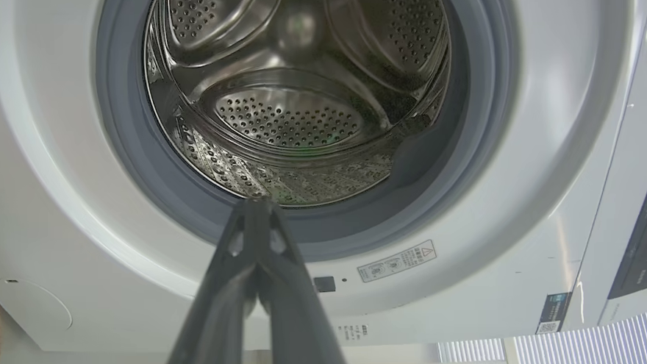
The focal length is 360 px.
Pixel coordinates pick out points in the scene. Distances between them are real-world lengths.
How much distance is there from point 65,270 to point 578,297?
1.877 ft

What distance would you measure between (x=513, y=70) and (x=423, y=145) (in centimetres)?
10.5

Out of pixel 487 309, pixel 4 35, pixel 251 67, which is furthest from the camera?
pixel 251 67

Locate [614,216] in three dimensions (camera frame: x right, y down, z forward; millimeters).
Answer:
(256, 31, 361)

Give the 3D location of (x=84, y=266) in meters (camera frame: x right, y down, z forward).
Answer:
(-0.280, 0.100, 0.386)

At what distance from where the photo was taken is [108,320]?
17.32 inches

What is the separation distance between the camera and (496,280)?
39.5 centimetres

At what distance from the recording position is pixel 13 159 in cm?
30.9

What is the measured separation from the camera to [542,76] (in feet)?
0.999

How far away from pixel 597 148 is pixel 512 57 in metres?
0.103

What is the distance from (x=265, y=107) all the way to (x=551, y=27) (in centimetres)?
51.7

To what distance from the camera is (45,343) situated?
48.0 cm

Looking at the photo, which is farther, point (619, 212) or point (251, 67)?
point (251, 67)

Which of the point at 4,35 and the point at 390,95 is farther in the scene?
the point at 390,95

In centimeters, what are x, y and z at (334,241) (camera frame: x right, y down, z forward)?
(1.0, 6.3, 39.1)

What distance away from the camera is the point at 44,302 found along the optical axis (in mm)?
425

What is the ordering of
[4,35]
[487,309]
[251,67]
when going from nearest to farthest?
[4,35]
[487,309]
[251,67]

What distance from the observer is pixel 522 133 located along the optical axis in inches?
12.96

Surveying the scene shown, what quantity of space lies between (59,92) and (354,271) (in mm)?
349

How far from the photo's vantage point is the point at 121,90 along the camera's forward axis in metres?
0.300

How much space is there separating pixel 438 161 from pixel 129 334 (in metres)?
0.444

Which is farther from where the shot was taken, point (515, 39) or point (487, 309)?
point (487, 309)

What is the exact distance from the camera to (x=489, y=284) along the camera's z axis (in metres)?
0.399
